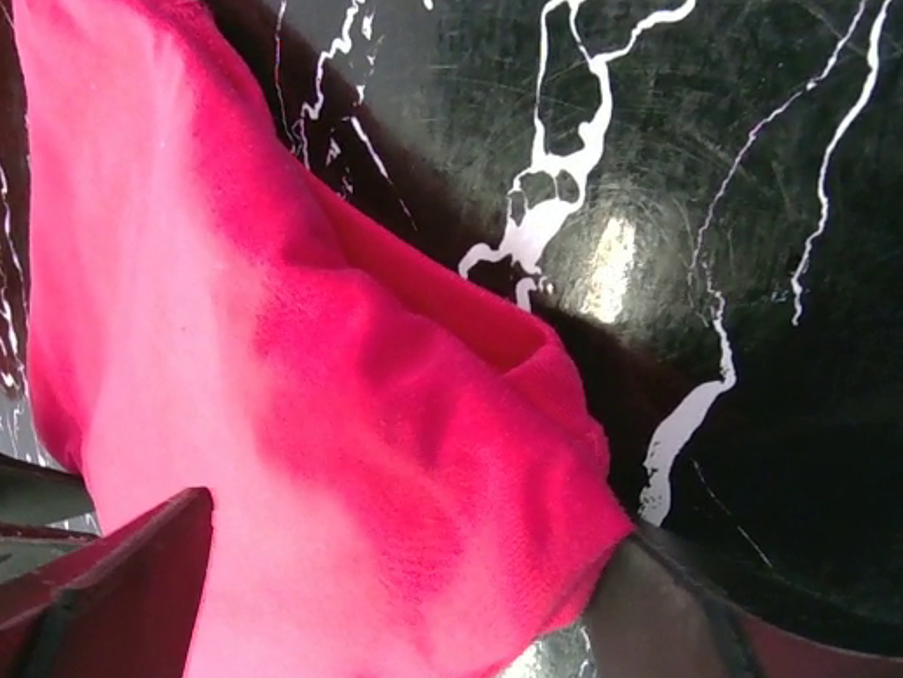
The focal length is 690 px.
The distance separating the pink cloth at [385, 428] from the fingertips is 2.5 cm.
